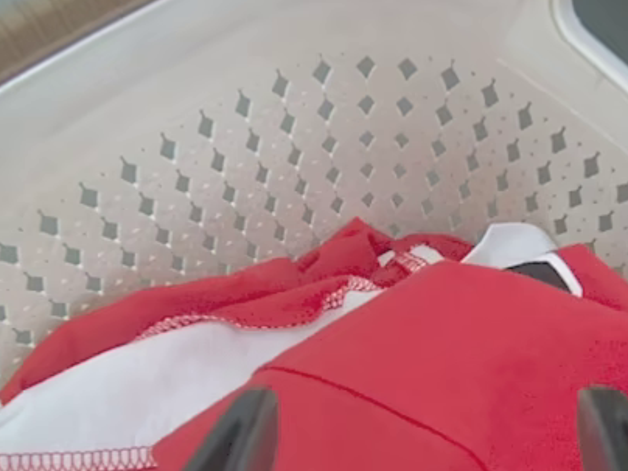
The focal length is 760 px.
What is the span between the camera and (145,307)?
23.8 cm

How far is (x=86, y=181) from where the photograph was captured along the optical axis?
0.728 ft

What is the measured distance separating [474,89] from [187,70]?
0.08 metres

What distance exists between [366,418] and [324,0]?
0.12 metres

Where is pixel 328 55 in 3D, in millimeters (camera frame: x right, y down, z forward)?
(6, -53, 240)

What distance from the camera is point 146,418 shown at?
0.704 feet

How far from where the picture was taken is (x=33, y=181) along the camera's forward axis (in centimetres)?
21.1

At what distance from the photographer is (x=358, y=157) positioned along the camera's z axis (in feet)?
0.89

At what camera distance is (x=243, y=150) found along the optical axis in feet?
0.83

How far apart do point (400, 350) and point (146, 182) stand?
0.11 metres

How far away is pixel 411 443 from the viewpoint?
14.9 centimetres

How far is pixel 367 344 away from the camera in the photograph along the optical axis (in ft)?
0.56

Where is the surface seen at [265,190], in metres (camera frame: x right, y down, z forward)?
(-0.015, -0.015, 0.270)

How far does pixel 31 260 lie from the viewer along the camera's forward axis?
0.22m

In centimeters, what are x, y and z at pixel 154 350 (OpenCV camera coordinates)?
(-4.5, 3.4, 22.5)

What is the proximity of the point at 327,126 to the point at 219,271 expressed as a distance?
0.213 ft
